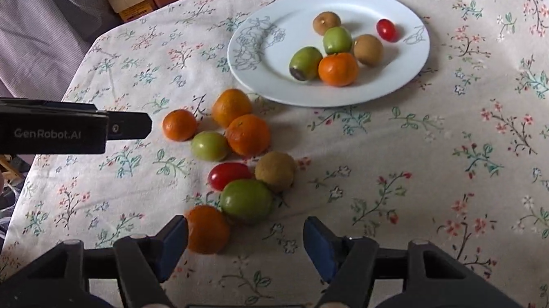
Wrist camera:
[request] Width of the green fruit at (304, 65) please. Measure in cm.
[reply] 2.3 centimetres wide.
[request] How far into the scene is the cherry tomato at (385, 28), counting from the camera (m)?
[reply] Its depth is about 0.256 metres.
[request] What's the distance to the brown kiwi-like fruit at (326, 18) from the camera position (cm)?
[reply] 27.5 centimetres.
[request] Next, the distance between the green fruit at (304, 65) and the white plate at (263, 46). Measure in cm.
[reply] Approximately 8.2 centimetres.
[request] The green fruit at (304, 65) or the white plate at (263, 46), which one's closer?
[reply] The green fruit is nearer.
